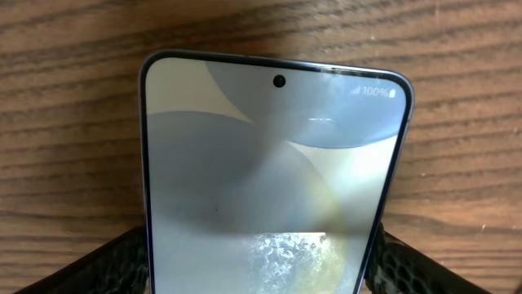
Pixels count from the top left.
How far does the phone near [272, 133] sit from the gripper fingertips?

around 0.042 m

